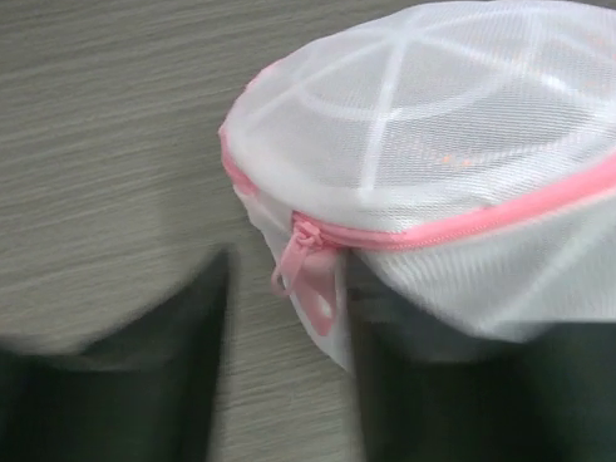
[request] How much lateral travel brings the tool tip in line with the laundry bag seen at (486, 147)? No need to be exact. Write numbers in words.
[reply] right by two inches
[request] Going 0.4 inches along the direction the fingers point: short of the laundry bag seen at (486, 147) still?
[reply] yes
